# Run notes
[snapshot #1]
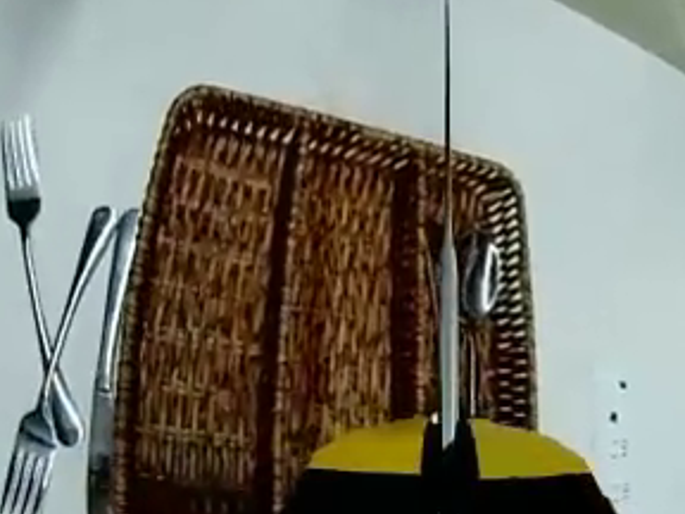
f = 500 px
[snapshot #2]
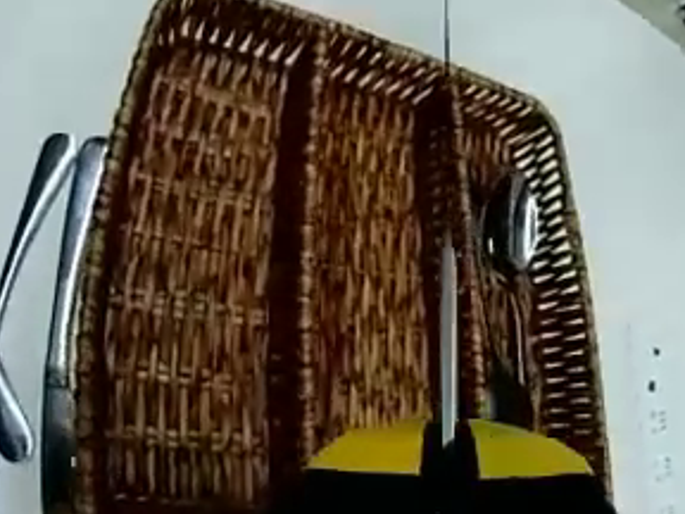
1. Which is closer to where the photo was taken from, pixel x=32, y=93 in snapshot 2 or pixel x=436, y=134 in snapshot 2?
pixel x=32, y=93 in snapshot 2
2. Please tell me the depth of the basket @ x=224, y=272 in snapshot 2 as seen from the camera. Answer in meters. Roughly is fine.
0.23
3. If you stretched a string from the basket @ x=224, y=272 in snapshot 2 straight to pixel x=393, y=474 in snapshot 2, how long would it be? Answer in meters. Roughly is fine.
0.16
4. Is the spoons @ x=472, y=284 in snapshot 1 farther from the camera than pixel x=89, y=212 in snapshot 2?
yes
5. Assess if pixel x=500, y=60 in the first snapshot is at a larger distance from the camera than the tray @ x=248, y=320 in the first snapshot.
yes
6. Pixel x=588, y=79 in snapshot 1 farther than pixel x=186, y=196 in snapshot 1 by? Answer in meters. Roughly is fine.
0.19
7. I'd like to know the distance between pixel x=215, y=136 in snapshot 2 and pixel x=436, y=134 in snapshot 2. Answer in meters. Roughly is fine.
0.12
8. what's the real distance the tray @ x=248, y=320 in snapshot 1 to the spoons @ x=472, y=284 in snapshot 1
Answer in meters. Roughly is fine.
0.16
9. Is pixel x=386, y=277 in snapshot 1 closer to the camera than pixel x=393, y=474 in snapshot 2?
no
